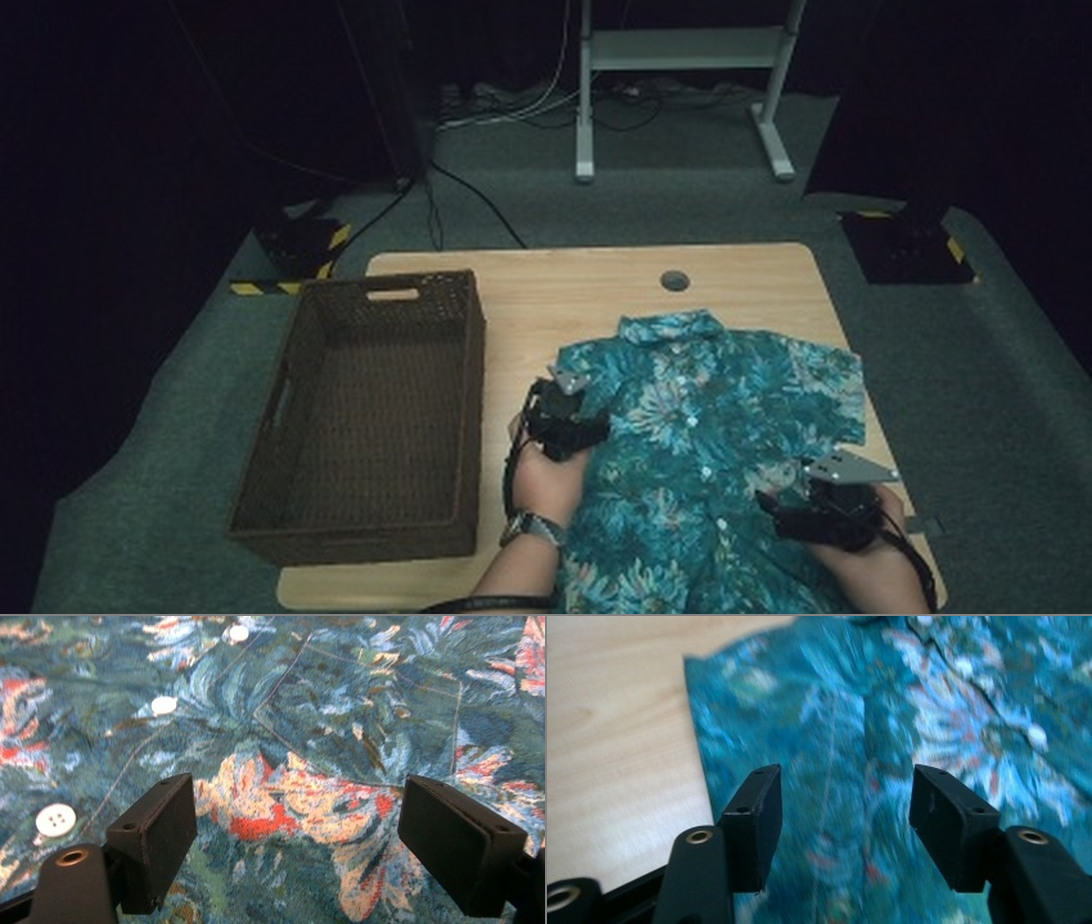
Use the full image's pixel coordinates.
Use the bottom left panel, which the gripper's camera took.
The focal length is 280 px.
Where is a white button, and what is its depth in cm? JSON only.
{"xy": [55, 820], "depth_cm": 12.1}
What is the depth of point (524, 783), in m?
0.14
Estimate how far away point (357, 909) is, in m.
0.11
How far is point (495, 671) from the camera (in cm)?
18.2
